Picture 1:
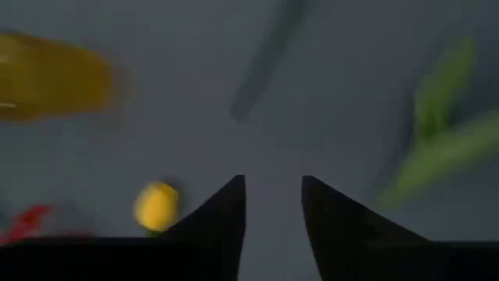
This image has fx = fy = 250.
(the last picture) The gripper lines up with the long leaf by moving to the right.
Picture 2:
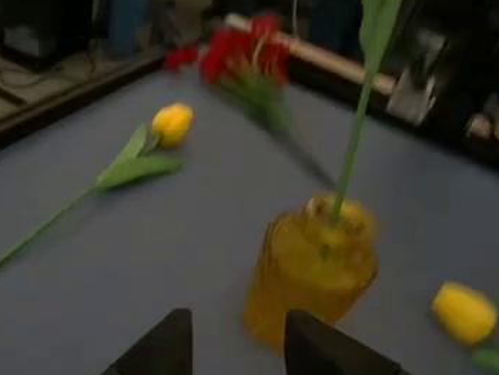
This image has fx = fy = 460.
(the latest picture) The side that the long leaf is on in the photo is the left.
